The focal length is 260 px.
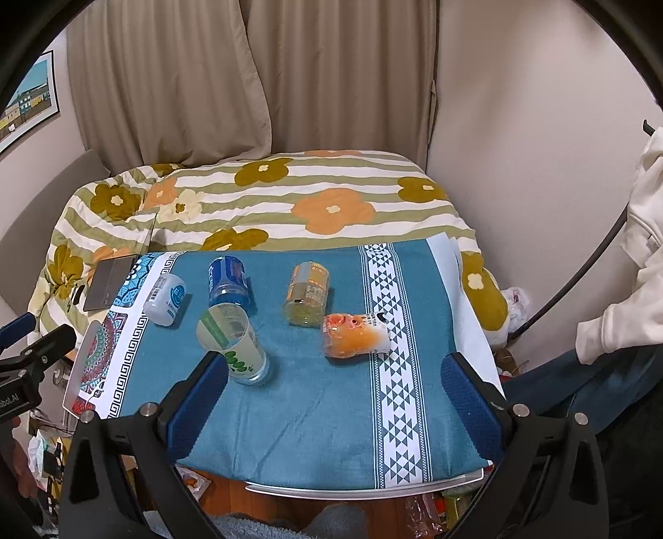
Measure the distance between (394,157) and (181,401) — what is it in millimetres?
1390

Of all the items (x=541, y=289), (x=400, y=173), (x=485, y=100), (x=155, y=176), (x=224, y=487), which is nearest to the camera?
(x=224, y=487)

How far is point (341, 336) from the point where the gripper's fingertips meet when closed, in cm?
17.5

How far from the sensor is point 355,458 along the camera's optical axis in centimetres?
24.8

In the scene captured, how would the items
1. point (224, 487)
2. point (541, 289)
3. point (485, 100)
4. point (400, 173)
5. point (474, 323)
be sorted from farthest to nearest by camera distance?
point (400, 173) → point (485, 100) → point (541, 289) → point (474, 323) → point (224, 487)

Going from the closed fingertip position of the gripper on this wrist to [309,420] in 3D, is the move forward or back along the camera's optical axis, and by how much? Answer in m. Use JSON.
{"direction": "forward", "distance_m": 0.152}

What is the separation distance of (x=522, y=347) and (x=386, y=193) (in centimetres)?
76.5

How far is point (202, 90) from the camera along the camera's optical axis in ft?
3.003

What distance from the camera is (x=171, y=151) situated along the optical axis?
121.1 centimetres

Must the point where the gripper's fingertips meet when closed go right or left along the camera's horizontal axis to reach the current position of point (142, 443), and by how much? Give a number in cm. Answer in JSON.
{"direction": "left", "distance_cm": 5.5}

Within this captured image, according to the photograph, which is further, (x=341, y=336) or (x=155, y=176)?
(x=155, y=176)

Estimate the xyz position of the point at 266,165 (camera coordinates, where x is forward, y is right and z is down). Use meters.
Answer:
(1.081, -0.309, -0.549)

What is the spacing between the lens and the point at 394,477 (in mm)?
228

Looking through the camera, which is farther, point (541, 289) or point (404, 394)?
point (541, 289)

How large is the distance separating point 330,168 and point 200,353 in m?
0.962

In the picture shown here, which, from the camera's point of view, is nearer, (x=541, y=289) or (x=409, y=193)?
(x=541, y=289)

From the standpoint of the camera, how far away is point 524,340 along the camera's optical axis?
0.664 m

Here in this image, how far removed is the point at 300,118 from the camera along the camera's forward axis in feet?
3.889

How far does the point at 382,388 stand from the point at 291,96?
4.604ft

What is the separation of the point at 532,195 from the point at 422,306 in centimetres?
61.9

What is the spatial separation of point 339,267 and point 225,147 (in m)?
1.236

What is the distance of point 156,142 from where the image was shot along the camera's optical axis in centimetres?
109.7

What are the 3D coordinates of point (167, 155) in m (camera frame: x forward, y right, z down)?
(1.221, -1.049, -0.809)

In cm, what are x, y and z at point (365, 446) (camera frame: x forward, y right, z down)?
(25.8, 3.9, 19.7)

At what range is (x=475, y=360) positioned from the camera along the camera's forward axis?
0.899 ft

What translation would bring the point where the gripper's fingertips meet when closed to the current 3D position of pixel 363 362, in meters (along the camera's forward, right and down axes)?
(0.204, 0.041, 0.072)

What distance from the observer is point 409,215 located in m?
0.825
